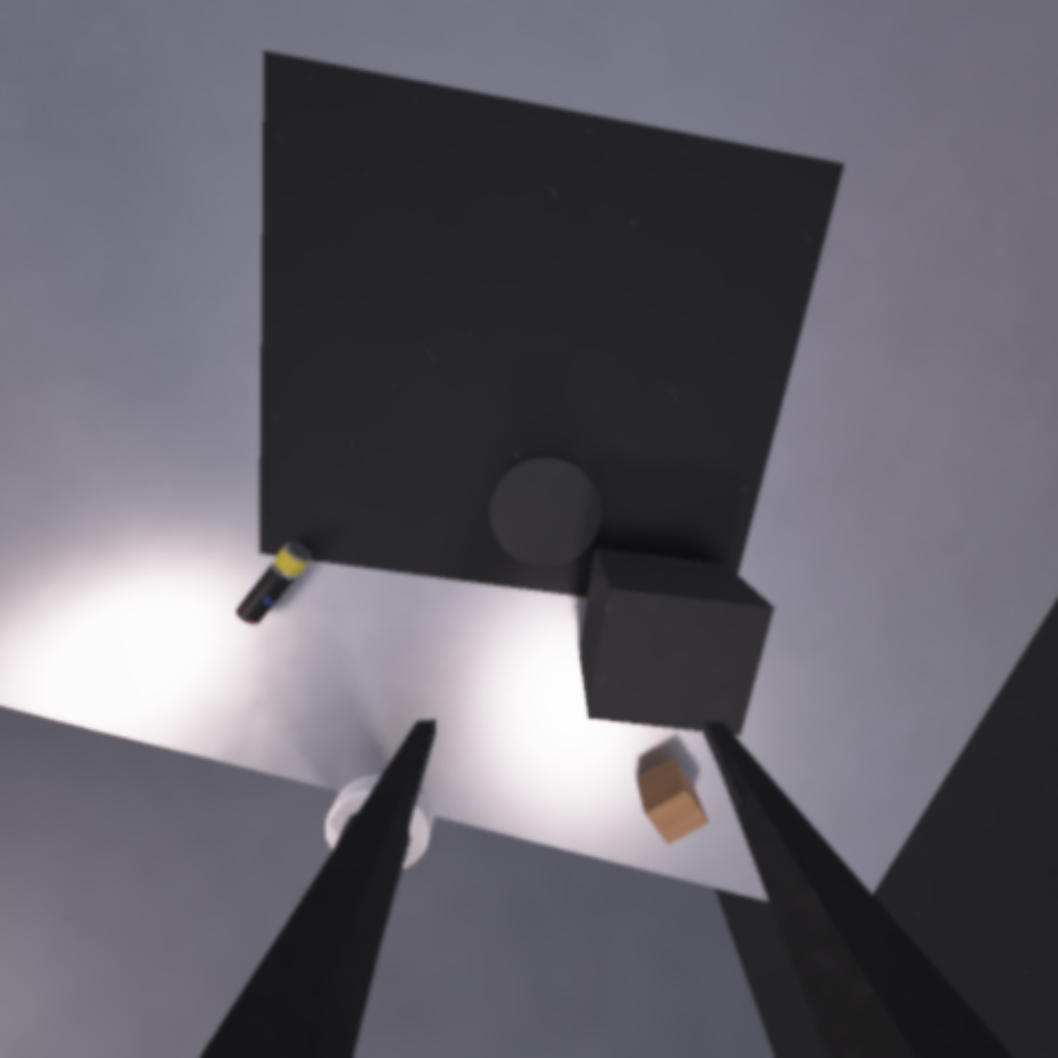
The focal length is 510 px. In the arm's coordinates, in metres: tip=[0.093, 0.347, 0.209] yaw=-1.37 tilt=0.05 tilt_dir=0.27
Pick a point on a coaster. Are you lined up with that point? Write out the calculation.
Coaster: pixel (545, 512)
Where the gripper would land: (551, 510)
Offset right in the image ≈ -0.004 m
Offset up in the image ≈ -0.001 m
Image right, in the arm's axes = (cos(yaw), sin(yaw)) = (cos(-1.37), sin(-1.37)) = (0.199, -0.980)
Image up, in the arm's axes = (-sin(yaw), cos(yaw)) = (0.980, 0.199)
Move = offset right · image right + offset up · image up = -0.004 · (0.199, -0.980) + (-0.001) · (0.980, 0.199) = (-0.002, 0.004) m
Target = tip + move = (0.093, 0.347) + (-0.002, 0.004) = (0.091, 0.351) m
Length of the move = √((-0.002)² + 0.004²) = 0.004 m
Lined up (within 0.02 m)? 0.004 < 0.02, so yes
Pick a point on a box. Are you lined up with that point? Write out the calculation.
Box: pixel (671, 642)
Where the gripper would land: (551, 510)
Offset right in the image ≈ 0.077 m
Offset up in the image ≈ -0.068 m
Image right, in the arm's axes = (cos(yaw), sin(yaw)) = (cos(-1.37), sin(-1.37)) = (0.199, -0.980)
Image up, in the arm's axes = (-sin(yaw), cos(yaw)) = (0.980, 0.199)
Move = offset right · image right + offset up · image up = 0.077 · (0.199, -0.980) + (-0.068) · (0.980, 0.199) = (-0.051, -0.089) m
Target = tip + move = (0.093, 0.347) + (-0.051, -0.089) = (0.042, 0.258) m
Length of the move = √((-0.051)² + (-0.089)²) = 0.103 m
Lined up (within 0.02 m)? 0.103 ≥ 0.02, so no
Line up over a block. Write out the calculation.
Block: pixel (671, 801)
Where the gripper would land: (551, 510)
Offset right in the image ≈ 0.103 m
Offset up in the image ≈ -0.235 m
Image right, in the arm's axes = (cos(yaw), sin(yaw)) = (cos(-1.37), sin(-1.37)) = (0.199, -0.980)
Image up, in the arm's axes = (-sin(yaw), cos(yaw)) = (0.980, 0.199)
Move = offset right · image right + offset up · image up = 0.103 · (0.199, -0.980) + (-0.235) · (0.980, 0.199) = (-0.210, -0.148) m
Target = tip + move = (0.093, 0.347) + (-0.210, -0.148) = (-0.117, 0.199) m
Length of the move = √((-0.210)² + (-0.148)²) = 0.257 m
Lined up already (within 0.02 m)? 0.257 ≥ 0.02, so no
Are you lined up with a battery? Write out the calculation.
Battery: pixel (274, 583)
Where the gripper would land: (551, 510)
Offset right in the image ≈ -0.208 m
Offset up in the image ≈ -0.056 m
Image right, in the arm's axes = (cos(yaw), sin(yaw)) = (cos(-1.37), sin(-1.37)) = (0.199, -0.980)
Image up, in the arm's axes = (-sin(yaw), cos(yaw)) = (0.980, 0.199)
Move = offset right · image right + offset up · image up = -0.208 · (0.199, -0.980) + (-0.056) · (0.980, 0.199) = (-0.096, 0.193) m
Target = tip + move = (0.093, 0.347) + (-0.096, 0.193) = (-0.003, 0.540) m
Length of the move = √((-0.096)² + 0.193²) = 0.216 m
Lined up (within 0.02 m)? 0.216 ≥ 0.02, so no
